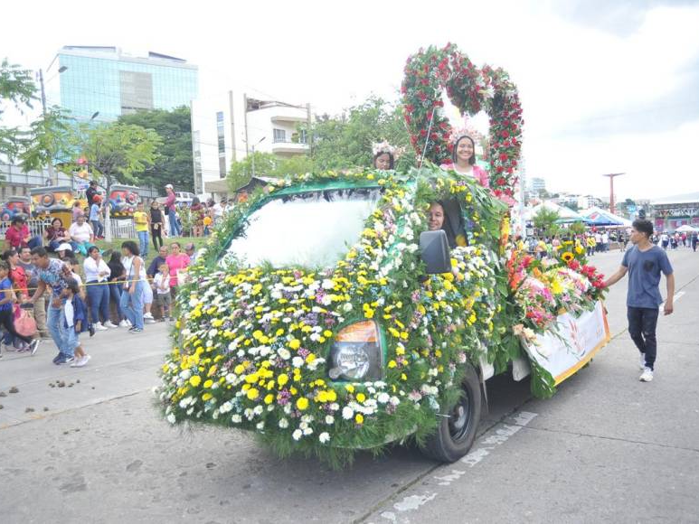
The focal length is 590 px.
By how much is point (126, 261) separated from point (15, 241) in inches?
153

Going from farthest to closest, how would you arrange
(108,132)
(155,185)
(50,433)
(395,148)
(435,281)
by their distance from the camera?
(155,185), (108,132), (395,148), (50,433), (435,281)

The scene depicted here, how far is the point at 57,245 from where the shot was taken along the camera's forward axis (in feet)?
52.1

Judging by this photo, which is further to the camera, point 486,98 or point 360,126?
point 360,126

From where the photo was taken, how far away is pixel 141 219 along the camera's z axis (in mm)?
17972

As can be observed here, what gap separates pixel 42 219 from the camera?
19.9 m

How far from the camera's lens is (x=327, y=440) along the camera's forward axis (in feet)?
11.3

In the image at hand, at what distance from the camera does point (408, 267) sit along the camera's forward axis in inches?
158

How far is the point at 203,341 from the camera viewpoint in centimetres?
398

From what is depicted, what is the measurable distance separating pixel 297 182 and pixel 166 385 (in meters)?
1.98

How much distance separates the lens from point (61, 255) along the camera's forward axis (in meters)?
10.7

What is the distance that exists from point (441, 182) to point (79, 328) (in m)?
6.64

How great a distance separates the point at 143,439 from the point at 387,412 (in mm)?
2827

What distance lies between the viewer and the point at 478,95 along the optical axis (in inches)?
292

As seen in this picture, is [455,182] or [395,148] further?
[395,148]

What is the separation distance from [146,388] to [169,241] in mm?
15849

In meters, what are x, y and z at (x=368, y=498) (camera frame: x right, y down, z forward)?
(0.12, 1.52, 3.79)

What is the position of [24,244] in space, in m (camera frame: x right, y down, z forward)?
(-7.91, -0.43, 14.68)

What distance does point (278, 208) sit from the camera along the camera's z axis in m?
5.09

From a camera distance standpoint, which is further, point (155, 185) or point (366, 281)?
point (155, 185)

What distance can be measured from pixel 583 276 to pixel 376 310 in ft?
13.4

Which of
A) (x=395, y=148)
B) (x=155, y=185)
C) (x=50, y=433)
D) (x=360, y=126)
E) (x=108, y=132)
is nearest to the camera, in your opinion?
(x=50, y=433)

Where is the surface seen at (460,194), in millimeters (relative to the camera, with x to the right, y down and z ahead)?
(921, -558, 4873)
